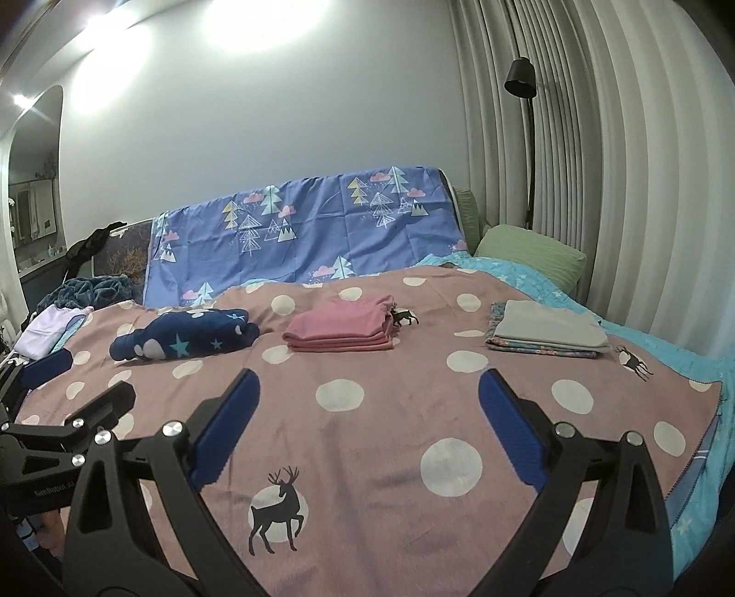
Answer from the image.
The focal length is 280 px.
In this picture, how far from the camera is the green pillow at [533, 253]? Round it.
about 90 cm
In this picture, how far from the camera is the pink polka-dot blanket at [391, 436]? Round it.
about 31 cm
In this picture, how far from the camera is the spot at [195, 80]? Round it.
about 100 cm
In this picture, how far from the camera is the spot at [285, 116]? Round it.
about 119 cm
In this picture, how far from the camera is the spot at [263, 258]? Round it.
about 114 cm
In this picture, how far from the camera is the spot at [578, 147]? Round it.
about 71 cm
